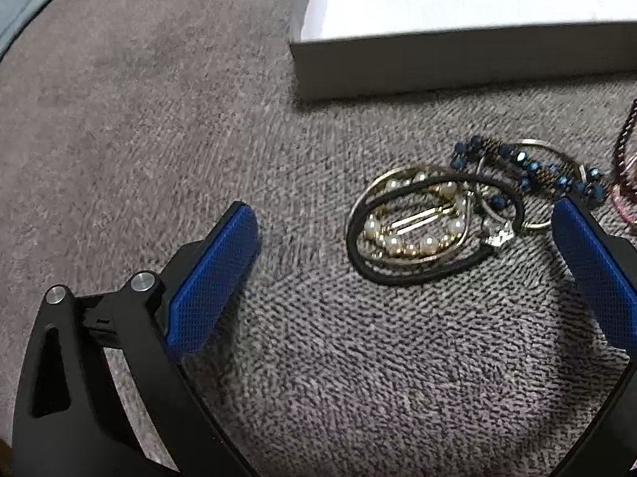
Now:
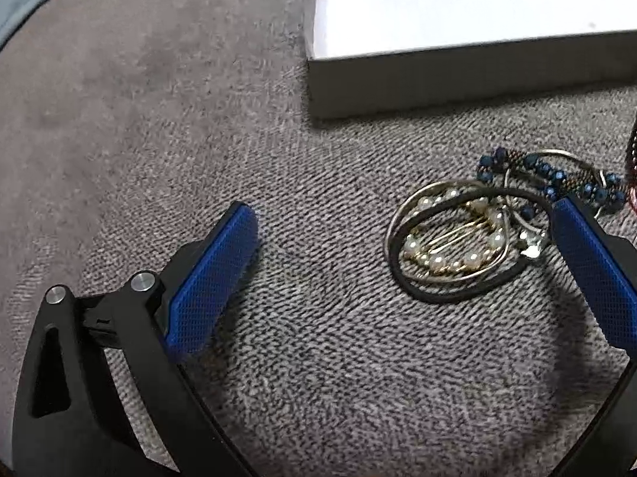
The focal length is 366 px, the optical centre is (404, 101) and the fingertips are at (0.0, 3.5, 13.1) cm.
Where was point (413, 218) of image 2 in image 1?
[377, 199]
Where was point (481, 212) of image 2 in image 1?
[449, 198]
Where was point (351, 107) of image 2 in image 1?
[336, 91]
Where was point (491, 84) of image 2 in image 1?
[479, 72]
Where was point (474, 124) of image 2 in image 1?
[455, 111]
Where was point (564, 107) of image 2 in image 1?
[552, 98]
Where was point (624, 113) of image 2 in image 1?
[617, 107]
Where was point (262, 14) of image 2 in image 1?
[265, 2]
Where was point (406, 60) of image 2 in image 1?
[389, 44]
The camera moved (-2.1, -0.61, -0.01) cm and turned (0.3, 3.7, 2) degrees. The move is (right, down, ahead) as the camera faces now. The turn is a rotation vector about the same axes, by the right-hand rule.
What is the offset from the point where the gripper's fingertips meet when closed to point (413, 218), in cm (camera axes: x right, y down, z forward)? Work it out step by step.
In image 1: (377, 199)
Lens distortion: small
Corrected for the turn = (377, 199) rotated by (-0.3, -3.7, -2) degrees = (357, 203)
Parallax in x = 357 − 413 = -56 px
Pixels from centre = 357 − 404 = -47 px
Depth = (focal length × move right − pixels from centre × move ahead) ÷ parallax = (366 × (-2.1) − (-47) × (-0.01)) ÷ (-56) = (-768.6 − 0.47) ÷ (-56) = -769.07 ÷ (-56) = 13.7 cm
Right of the camera ≈ 0.3 cm
Down from the camera ≈ 4.6 cm
Offset = (right, down, depth) − fingertips = (0.3, 4.6, 13.7) − (0.0, 3.5, 13.1) = (0.3, 1.1, 0.6) cm
Is that point where the fingertips would close? maybe
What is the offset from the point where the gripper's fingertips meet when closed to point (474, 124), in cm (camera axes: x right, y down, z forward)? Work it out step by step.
In image 1: (455, 111)
Lens distortion: small
Corrected for the turn = (455, 111) rotated by (-0.3, -3.7, -2) degrees = (431, 111)
Parallax in x = 431 − 474 = -43 px
Pixels from centre = 431 − 404 = 27 px
Depth = (focal length × move right − pixels from centre × move ahead) ÷ parallax = (366 × (-2.1) − 27 × (-0.01)) ÷ (-43) = (-768.6 − (-0.27)) ÷ (-43) = -768.33 ÷ (-43) = 17.9 cm
Right of the camera = (x − centre x) × depth ÷ focal length = (474 − 404) × 17.9 ÷ 366 = 3.4 cm
Down from the camera = (y − centre y) × depth ÷ focal length = (124 − 101) × 17.9 ÷ 366 = 1.1 cm
Offset = (right, down, depth) − fingertips = (3.4, 1.1, 17.9) − (0.0, 3.5, 13.1) = (3.4, -2.4, 4.8) cm
Is that point where the fingertips would close? no
